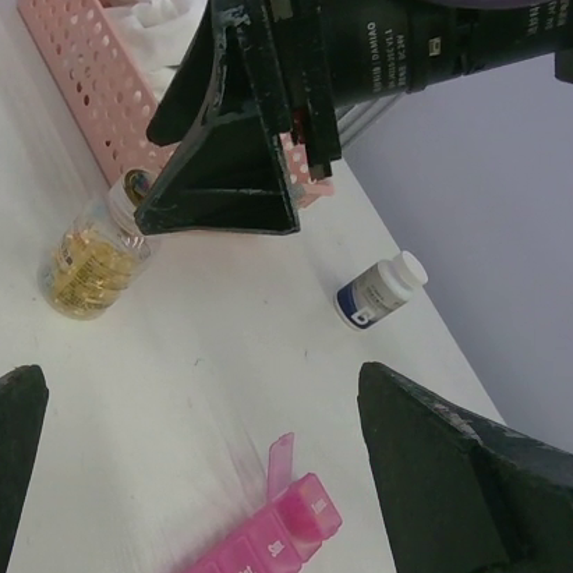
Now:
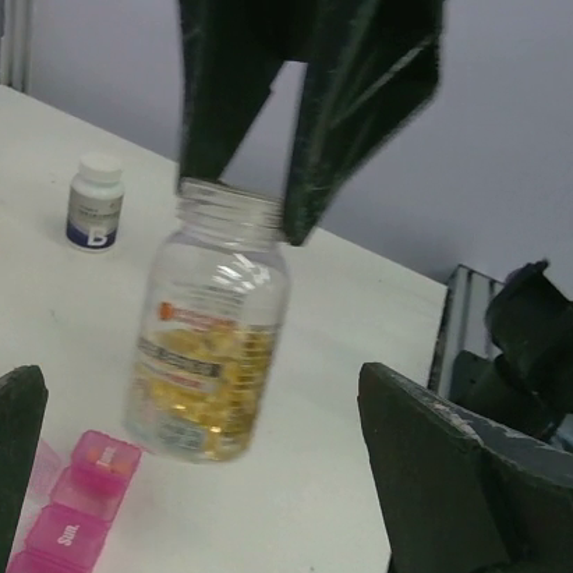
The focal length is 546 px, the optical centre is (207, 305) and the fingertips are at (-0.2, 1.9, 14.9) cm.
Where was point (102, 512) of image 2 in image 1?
[297, 547]
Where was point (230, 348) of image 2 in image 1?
out of view
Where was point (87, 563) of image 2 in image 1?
out of view
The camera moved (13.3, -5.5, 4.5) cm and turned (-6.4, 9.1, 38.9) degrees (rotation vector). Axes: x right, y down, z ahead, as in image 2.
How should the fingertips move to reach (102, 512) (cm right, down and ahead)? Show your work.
Match in image 1: (297, 547)
Lens distortion: small
With the camera's turn undone = (297, 547) rotated by (6.4, -9.1, -38.9) degrees = (318, 401)
Shift in x = 318 − 102 = 216 px
Pixels from centre = 318 − 207 = 111 px
Depth = (focal length × move right − pixels from centre × move ahead) ÷ shift = (546 × 13.3 − 111 × 4.5) ÷ 216 = (7261.8 − 499.5) ÷ 216 = 6762.3 ÷ 216 = 31.3 cm
Right of the camera = (x − centre x) × depth ÷ focal length = (102 − 207) × 31.3 ÷ 546 = -6.0 cm
Down from the camera = (y − centre y) × depth ÷ focal length = (512 − 305) × 31.3 ÷ 546 = 11.9 cm
From the fingertips = (right, down, depth) − fingertips = (-6.0, 11.9, 31.3) − (-0.2, 1.9, 14.9) = (-5.8, 10.0, 16.4) cm
Between the fingers? no
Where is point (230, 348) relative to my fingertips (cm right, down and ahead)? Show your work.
Match in image 1: out of view, so can't triangulate
Depth by eye ≈ 17.6 cm
Right of the camera = (x − centre x) × depth ÷ focal length = (230 − 207) × 17.6 ÷ 546 = 0.7 cm
Down from the camera = (y − centre y) × depth ÷ focal length = (348 − 305) × 17.6 ÷ 546 = 1.4 cm
From the fingertips = (right, down, depth) − fingertips = (0.7, 1.4, 17.6) − (-0.2, 1.9, 14.9) = (0.9, -0.5, 2.7) cm
Between the fingers? no
